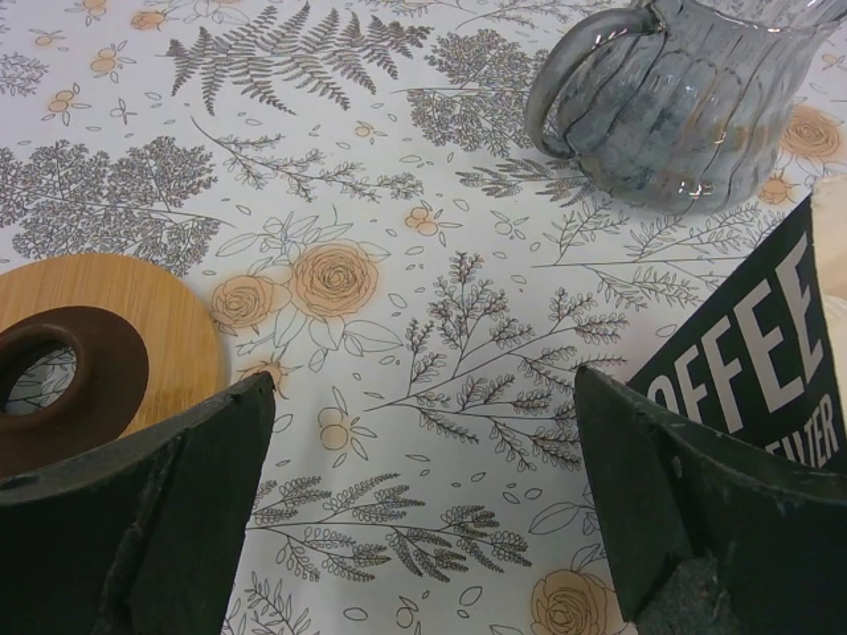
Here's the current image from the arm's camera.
Is the gripper going to be short of the wooden disc located at (133, 311) even after moving 10 cm in the direction it points?
Answer:
Nope
quick check: the wooden disc located at (133, 311) left or right of the tool tip
Answer:
Left
